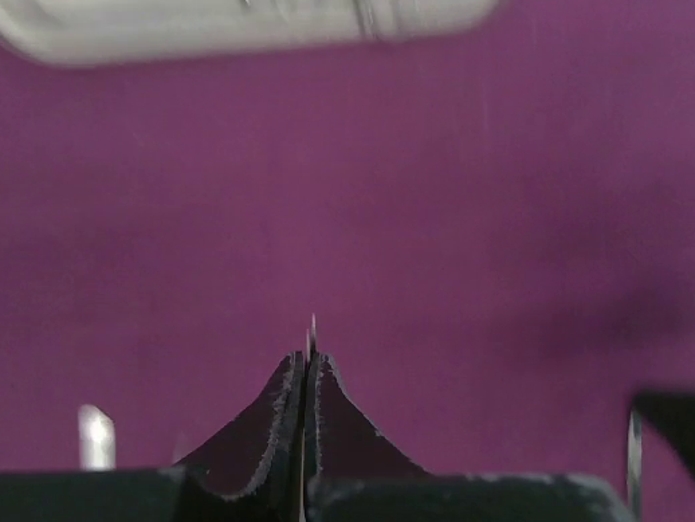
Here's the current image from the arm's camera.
<question>If you stretched a string from the surface at x=132, y=391 straight to the surface at x=101, y=210, how long would it be? Report lengths in inches.</question>
<answer>Roughly 3.5 in.</answer>
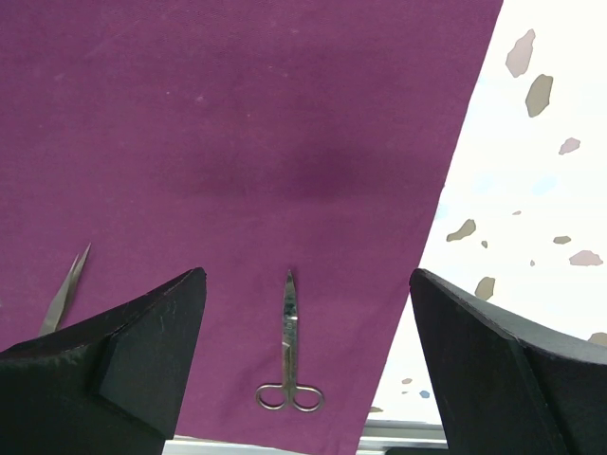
<question>If you stretched a string from the surface at x=184, y=304 straight to the surface at x=193, y=419, how long would it be? Report lengths in inches.</question>
<answer>Roughly 9.1 in.</answer>
